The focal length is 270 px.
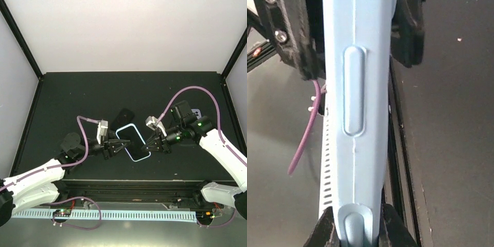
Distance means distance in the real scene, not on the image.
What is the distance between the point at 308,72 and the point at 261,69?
0.80 meters

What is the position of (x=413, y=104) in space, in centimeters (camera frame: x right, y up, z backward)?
(6.8, 3.0, -43.8)

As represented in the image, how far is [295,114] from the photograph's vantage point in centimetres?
59.7

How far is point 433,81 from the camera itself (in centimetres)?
44.1

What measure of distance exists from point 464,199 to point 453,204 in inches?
0.58

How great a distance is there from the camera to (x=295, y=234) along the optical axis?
0.43 m

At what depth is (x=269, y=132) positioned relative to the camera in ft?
2.02

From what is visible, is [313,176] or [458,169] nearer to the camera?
[458,169]

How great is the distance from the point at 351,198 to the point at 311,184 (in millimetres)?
424

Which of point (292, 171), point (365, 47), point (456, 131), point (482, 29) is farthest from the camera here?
point (292, 171)

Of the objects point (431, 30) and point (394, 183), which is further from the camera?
point (431, 30)

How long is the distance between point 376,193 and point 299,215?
0.42 meters

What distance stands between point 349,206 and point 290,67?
2.345ft

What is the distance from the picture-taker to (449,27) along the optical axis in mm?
484

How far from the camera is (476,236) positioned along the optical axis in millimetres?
299

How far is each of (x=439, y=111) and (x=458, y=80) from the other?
5.6 centimetres

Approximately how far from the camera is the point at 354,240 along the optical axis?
66 millimetres

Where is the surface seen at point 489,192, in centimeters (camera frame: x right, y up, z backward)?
(13.5, -7.9, -31.5)

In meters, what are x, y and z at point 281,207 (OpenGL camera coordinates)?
(-0.161, -0.151, -0.472)

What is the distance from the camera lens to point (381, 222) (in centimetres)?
7.7

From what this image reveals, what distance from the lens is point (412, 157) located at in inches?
15.36

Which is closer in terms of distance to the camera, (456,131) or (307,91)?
(456,131)

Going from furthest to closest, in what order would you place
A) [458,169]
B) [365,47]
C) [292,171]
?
[292,171] > [458,169] > [365,47]
